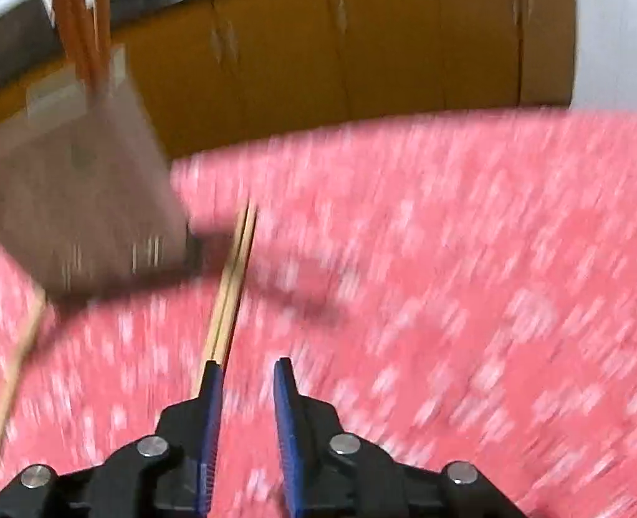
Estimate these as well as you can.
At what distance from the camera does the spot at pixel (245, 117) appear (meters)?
1.359 m

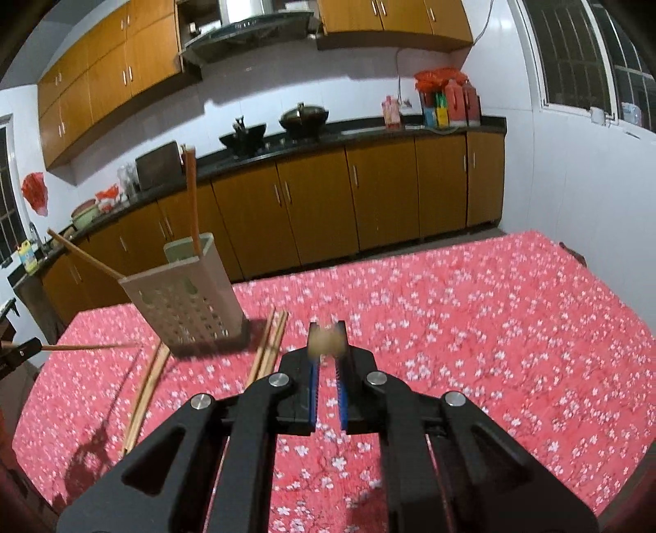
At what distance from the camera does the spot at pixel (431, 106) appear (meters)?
1.567 m

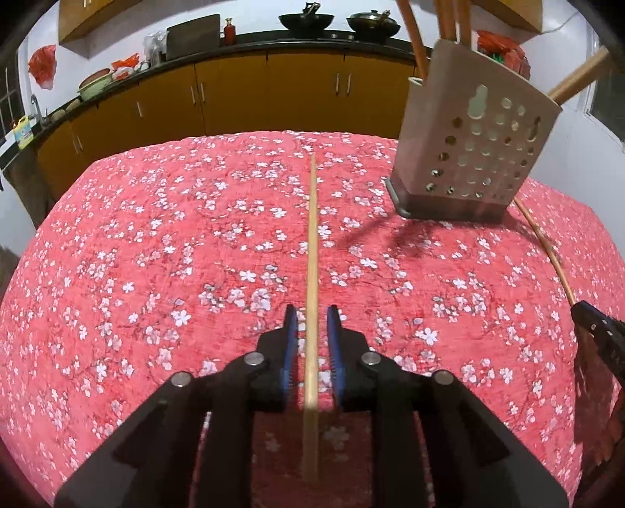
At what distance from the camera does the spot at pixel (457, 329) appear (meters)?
0.127 m

